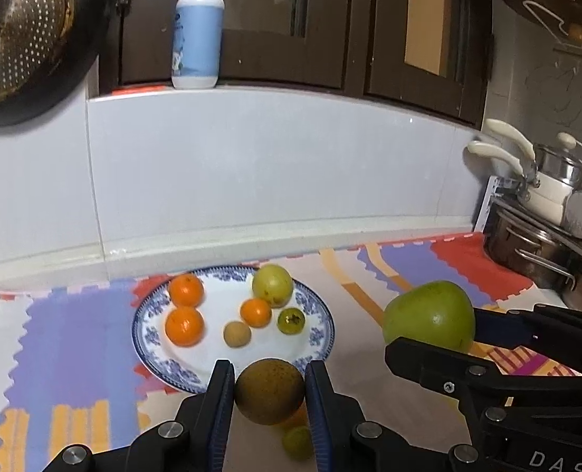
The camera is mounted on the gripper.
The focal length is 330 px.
Find the depth of the colourful patterned mat @ x=62, y=350. Answer in a sentence. Answer: The distance from the camera to the colourful patterned mat @ x=62, y=350 is 26.8 centimeters.
Find the depth of the spot at x=51, y=441. Answer in a sentence. Answer: The spot at x=51, y=441 appears at a camera distance of 17.3 centimeters.
If I'm looking through this camera, how far away is the spot at x=320, y=289? Answer in a sentence. Answer: The spot at x=320, y=289 has a depth from the camera of 42.8 centimeters.
Distance of the yellow-green fruit @ x=272, y=284 from the lens? Answer in a sentence. Answer: The distance from the camera to the yellow-green fruit @ x=272, y=284 is 36.1 centimeters.
